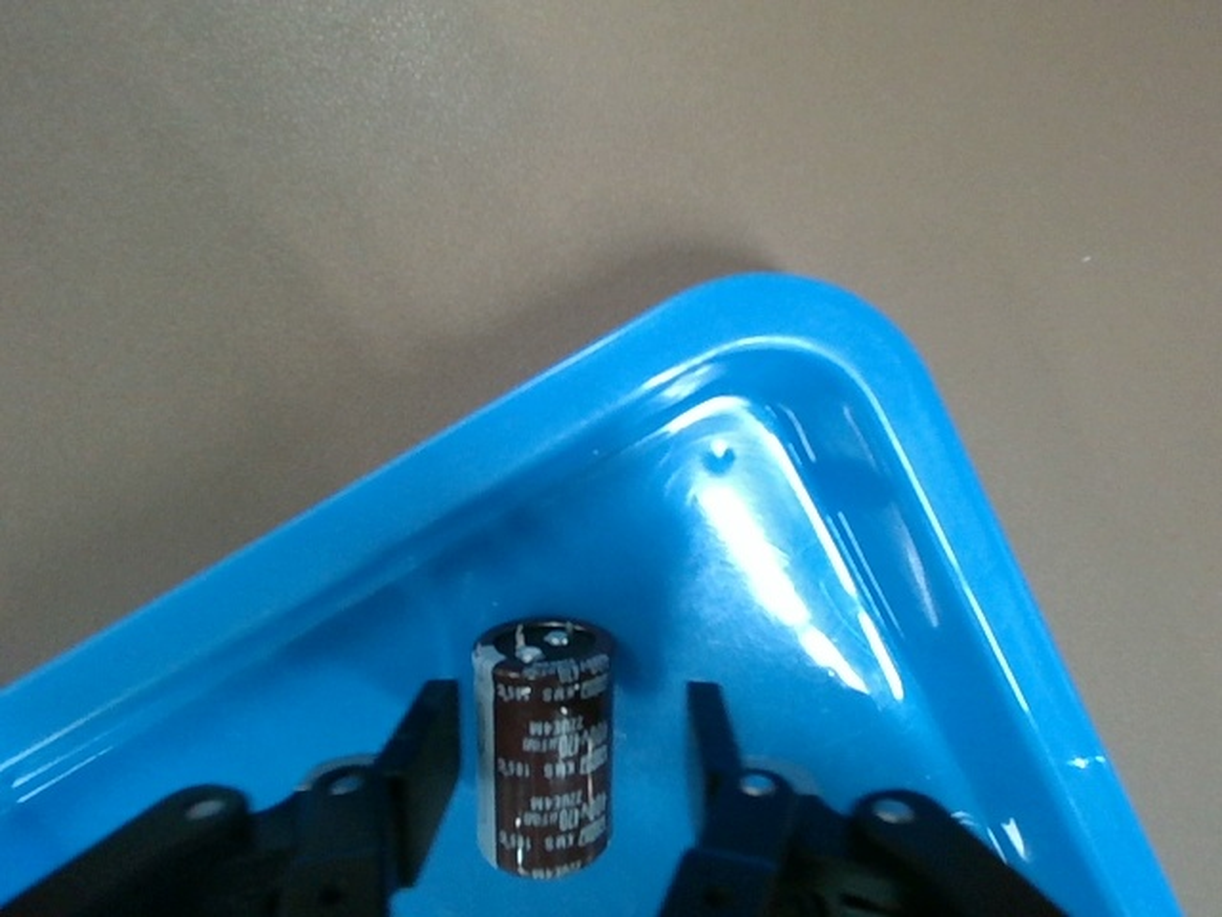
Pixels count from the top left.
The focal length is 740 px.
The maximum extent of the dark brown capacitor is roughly 51 mm.
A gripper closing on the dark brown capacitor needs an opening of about 27 mm.
